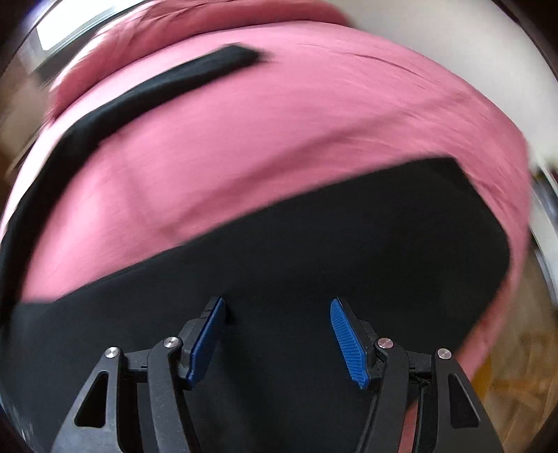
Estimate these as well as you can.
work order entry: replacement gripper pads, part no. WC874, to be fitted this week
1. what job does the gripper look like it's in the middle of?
handling or folding some fabric
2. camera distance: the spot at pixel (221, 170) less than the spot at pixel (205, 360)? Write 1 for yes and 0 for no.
0
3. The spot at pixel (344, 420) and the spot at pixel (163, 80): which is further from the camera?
the spot at pixel (163, 80)
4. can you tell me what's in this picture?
a two-fingered gripper with blue tips is held over soft-looking pink material with wide black bands, and the background is blurry.
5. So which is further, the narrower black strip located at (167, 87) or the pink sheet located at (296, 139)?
the narrower black strip
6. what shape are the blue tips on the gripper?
they're narrow and elongated with rounded ends.
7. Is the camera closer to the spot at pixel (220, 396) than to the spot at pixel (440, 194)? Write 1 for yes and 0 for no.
1
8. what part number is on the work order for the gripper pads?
the part number is WC874.
